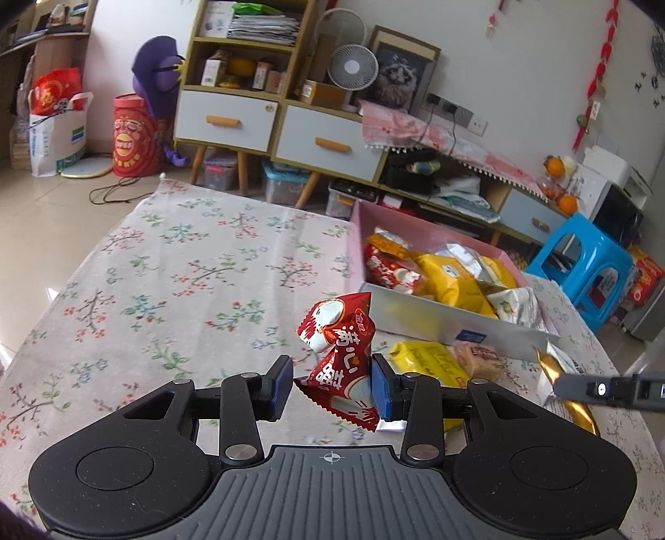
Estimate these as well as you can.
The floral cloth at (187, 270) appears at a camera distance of 27.9 cm.
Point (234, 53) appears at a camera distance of 90.1 cm.
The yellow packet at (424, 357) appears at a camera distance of 24.2 cm.
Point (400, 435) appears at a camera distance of 20.5 cm.
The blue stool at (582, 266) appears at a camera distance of 87.7 cm.
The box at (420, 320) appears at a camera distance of 27.4 cm.
